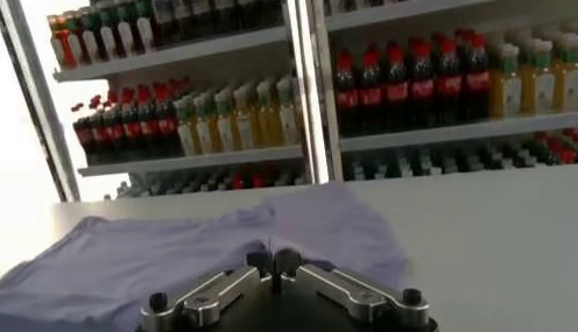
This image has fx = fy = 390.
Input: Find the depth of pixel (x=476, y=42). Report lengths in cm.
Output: 108.6 cm from the camera.
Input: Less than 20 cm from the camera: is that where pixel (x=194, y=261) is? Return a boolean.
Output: false
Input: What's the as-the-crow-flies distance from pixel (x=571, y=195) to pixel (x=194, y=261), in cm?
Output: Somewhere around 50.4 cm.
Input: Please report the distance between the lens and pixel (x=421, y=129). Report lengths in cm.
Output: Roughly 114.3 cm.
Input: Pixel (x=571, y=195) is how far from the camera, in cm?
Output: The camera is 53.1 cm from pixel (x=571, y=195).
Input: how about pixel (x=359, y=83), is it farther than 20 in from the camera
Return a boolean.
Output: true
